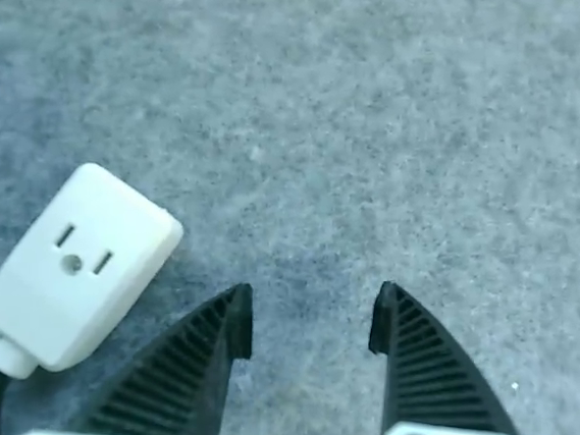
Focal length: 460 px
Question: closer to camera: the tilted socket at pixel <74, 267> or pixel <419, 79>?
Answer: the tilted socket at pixel <74, 267>

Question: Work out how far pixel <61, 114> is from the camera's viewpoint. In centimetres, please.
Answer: about 14.1 cm

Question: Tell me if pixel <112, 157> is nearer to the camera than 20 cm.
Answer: yes

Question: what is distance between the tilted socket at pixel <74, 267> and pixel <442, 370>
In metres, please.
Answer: about 0.094 m

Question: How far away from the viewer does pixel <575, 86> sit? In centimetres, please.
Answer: about 16.0 cm

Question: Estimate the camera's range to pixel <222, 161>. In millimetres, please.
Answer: about 142 mm

